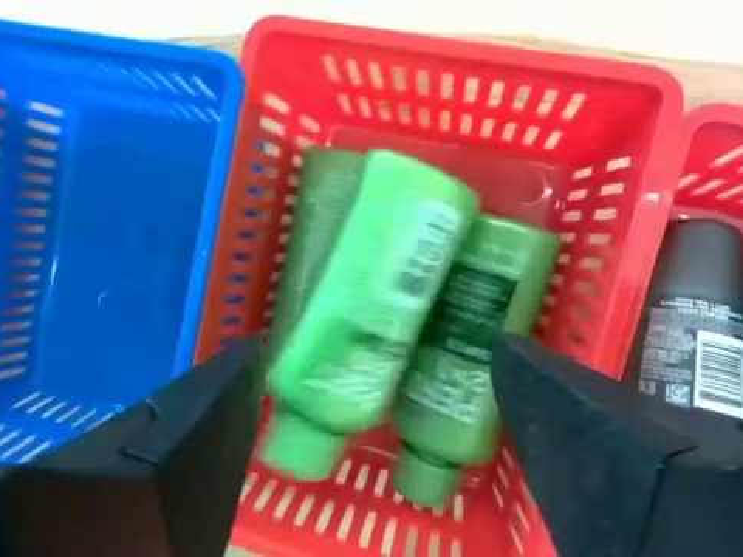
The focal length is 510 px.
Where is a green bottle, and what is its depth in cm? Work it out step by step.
Pixel: (448, 420)
Opposite edges: (419, 503), (511, 222)
Span in the image = sqrt((511 - 419)^2 + (503 - 222)^2) = 296 px
True span: about 9.9 cm
Distance from the camera = focal length * true span / span in the image = 510 * 9.9 / 296 = 17.1 cm
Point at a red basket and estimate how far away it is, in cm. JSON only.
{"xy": [489, 109], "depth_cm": 15.3}
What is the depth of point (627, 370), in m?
0.15
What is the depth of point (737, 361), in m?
0.14
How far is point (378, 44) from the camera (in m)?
0.13
